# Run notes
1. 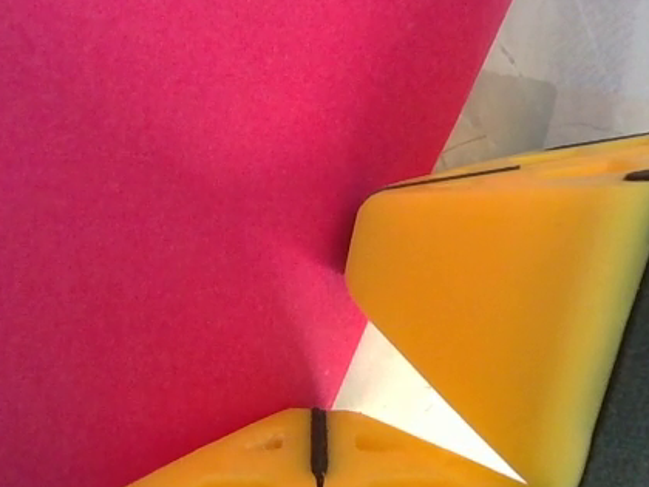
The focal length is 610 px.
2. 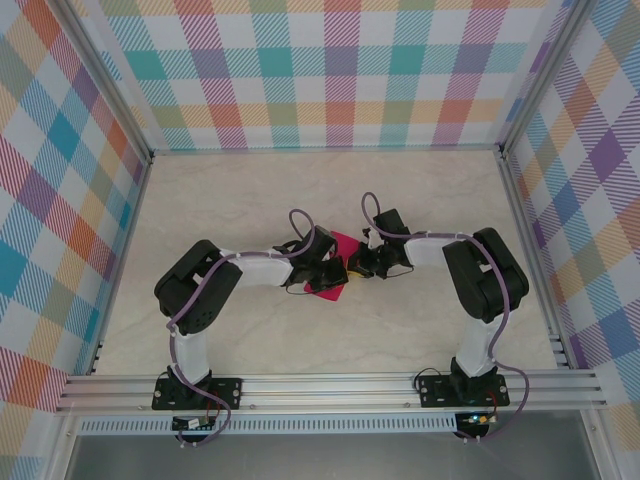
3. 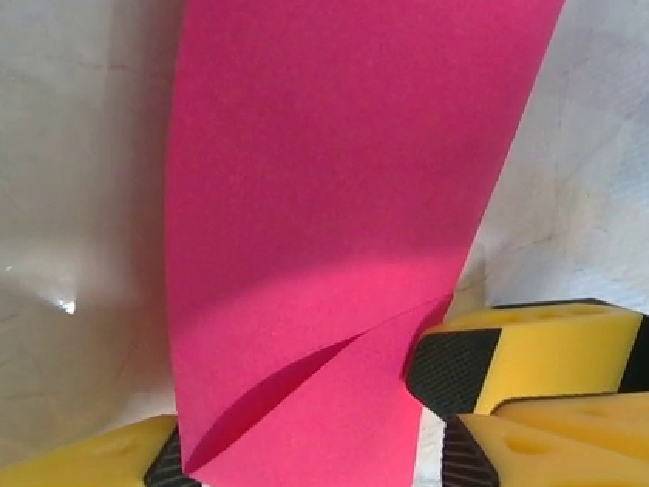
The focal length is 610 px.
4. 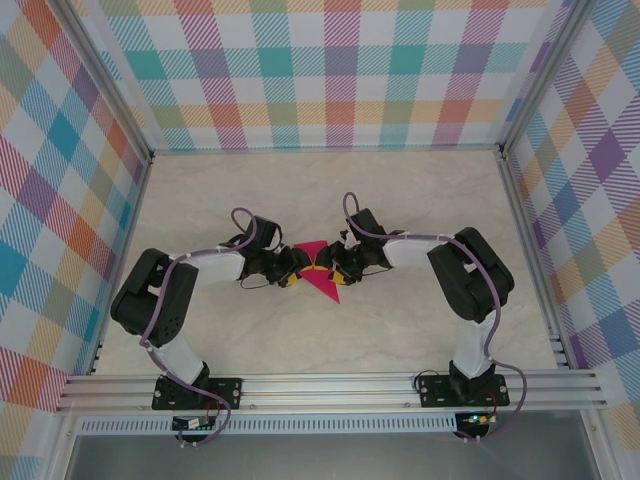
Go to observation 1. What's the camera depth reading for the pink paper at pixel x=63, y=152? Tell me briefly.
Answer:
2.4in or so.
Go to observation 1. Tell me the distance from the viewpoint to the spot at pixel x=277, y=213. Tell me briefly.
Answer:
About 3.2in.
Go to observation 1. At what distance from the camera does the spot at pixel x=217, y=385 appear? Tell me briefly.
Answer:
Around 3.3in.
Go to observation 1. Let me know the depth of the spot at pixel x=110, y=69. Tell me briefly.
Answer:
About 2.4in.
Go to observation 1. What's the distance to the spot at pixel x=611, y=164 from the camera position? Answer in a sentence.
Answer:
It's roughly 2.8in from the lens.
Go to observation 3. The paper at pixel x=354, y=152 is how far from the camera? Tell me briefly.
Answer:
4.1in, roughly.
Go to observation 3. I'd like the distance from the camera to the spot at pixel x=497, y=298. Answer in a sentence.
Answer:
That's 7.3in.
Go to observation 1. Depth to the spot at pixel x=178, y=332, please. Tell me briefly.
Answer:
Approximately 3.0in.
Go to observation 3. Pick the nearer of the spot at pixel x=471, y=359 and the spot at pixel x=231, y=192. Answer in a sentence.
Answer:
The spot at pixel x=231, y=192 is closer.
